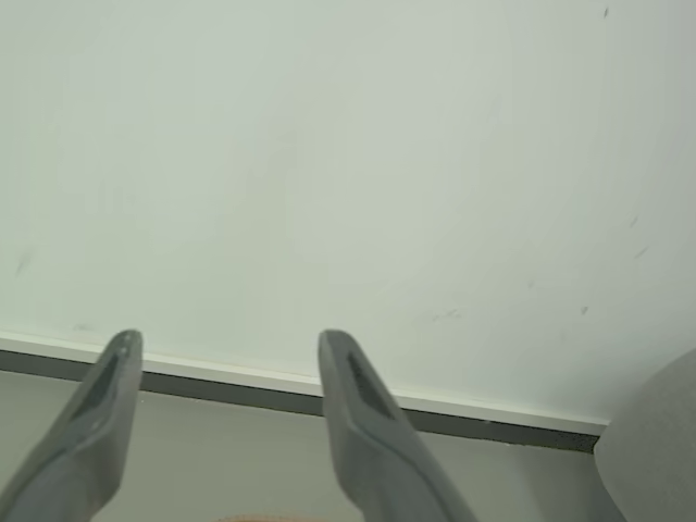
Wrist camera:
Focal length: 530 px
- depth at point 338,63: 0.61m
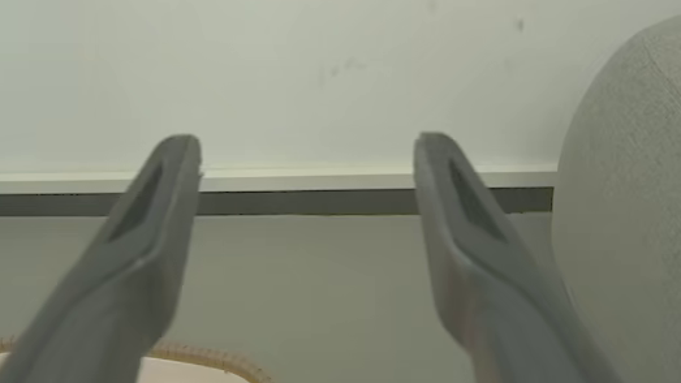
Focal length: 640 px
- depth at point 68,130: 0.77m
